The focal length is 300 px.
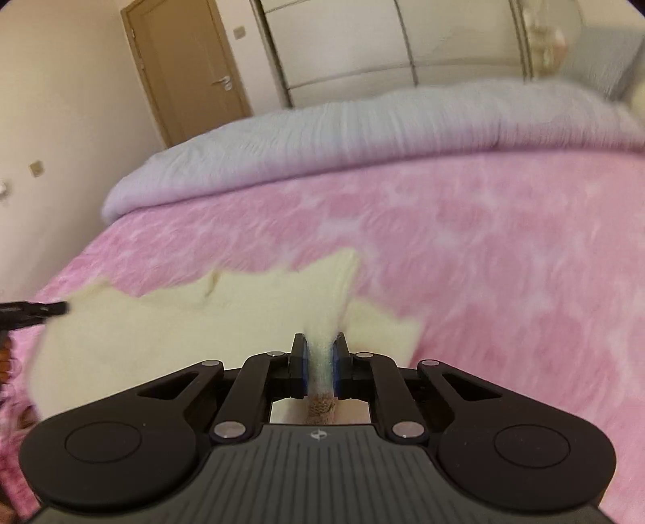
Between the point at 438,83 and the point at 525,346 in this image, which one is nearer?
the point at 525,346

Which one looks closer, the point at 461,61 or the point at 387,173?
the point at 387,173

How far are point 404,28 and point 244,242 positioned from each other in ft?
6.141

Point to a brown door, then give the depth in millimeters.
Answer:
(186, 69), 1755 millimeters

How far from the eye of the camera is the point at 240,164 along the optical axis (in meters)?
0.805

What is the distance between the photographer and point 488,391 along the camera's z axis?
0.071 meters

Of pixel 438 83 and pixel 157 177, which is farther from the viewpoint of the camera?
pixel 438 83

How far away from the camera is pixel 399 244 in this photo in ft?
1.351

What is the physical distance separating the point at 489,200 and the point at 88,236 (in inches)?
84.19

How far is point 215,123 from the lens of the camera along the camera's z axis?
2.006 meters

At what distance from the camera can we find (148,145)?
2073 millimetres

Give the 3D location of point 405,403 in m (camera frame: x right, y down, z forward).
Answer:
(0.021, 0.032, 0.068)

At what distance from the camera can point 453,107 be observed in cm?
62.4

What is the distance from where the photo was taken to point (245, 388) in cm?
7.6

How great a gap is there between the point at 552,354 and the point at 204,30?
2.550 metres

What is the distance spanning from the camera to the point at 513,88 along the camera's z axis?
0.605m

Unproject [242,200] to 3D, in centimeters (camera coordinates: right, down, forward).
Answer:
(-20.1, -19.0, 73.8)

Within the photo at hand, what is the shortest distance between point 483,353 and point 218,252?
0.472 meters
